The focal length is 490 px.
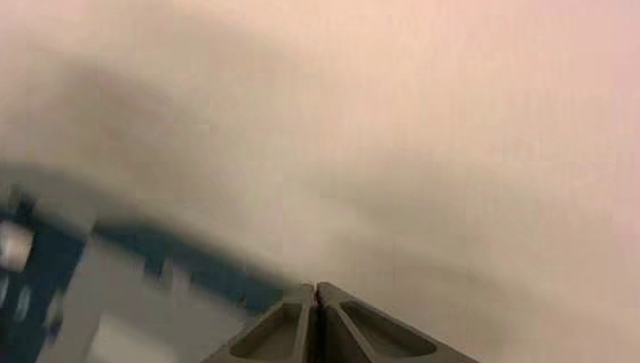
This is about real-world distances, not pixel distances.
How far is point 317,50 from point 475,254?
0.171 metres

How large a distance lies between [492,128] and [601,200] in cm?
8.0

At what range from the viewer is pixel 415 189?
324 millimetres

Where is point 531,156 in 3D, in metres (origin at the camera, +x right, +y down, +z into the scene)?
(0.134, -0.015, 0.322)

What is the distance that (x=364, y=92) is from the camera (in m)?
0.333

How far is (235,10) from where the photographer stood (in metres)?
0.345

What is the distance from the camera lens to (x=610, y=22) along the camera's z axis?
1.075 ft

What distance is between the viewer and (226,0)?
1.138 feet

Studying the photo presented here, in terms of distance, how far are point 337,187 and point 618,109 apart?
183 mm

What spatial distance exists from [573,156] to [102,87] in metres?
0.322

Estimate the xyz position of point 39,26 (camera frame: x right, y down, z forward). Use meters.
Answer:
(-0.208, -0.115, 0.355)

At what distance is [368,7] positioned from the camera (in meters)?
0.340

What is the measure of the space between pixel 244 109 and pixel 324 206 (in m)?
0.087

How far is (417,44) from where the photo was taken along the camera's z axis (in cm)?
33.5

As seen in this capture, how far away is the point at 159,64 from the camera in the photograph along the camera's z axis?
34.5cm

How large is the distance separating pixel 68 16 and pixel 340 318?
0.346 meters

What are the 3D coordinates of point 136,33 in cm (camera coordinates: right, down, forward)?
(-13.2, -10.6, 34.9)

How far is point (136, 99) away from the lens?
1.125ft
